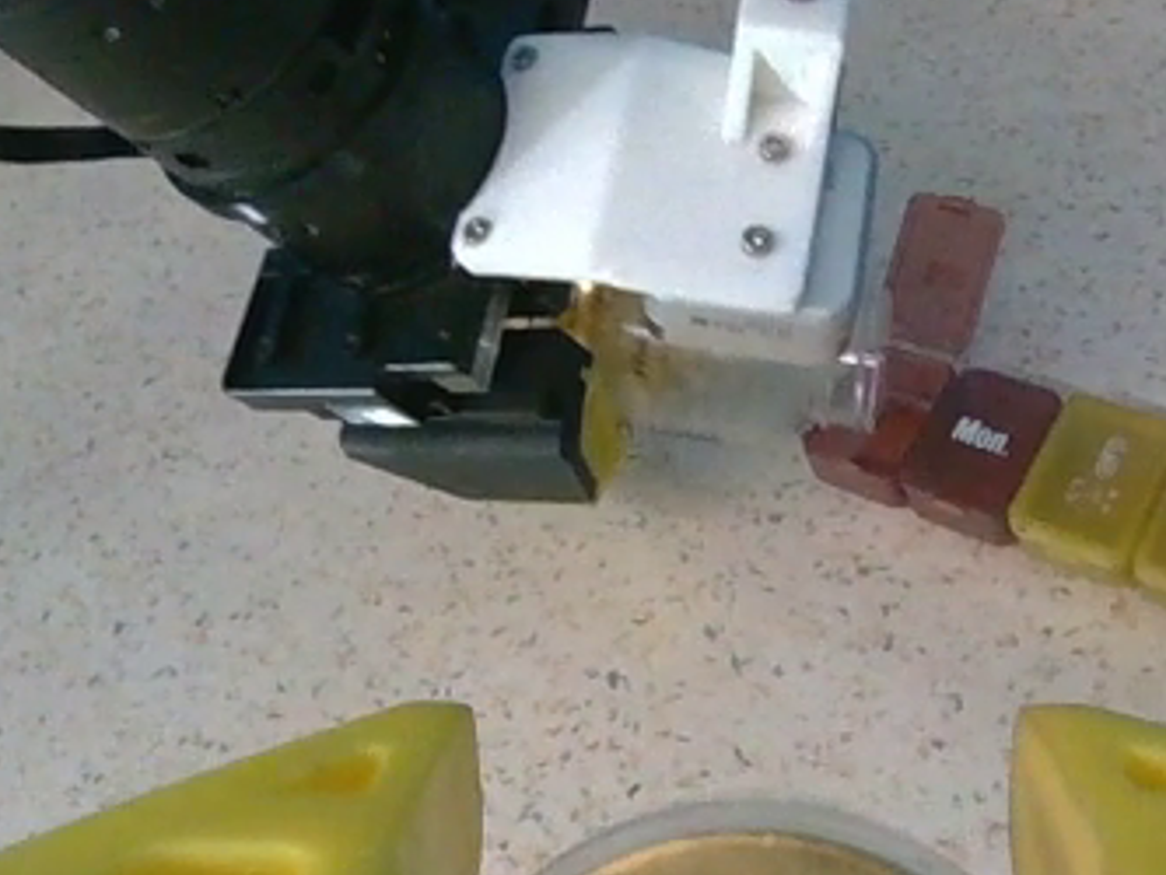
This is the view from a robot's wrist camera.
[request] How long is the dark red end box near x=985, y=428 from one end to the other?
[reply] Approximately 4 centimetres.
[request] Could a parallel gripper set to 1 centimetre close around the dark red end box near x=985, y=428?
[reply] no
